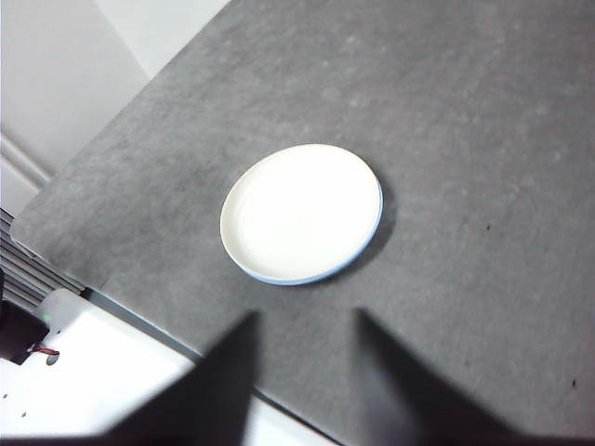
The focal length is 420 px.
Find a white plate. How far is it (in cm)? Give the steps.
Pixel: (300, 214)
Edge pixels: (233, 260), (370, 168)
Size in the image = sqrt((370 - 233)^2 + (260 - 168)^2) = 165 px
True size ≈ 20.1 cm
Distance from the camera = focal length * true size / size in the image = 420 * 20.1 / 165 = 51.2 cm
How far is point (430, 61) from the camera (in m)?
0.64
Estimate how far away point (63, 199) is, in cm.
74.5
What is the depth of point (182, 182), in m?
0.67
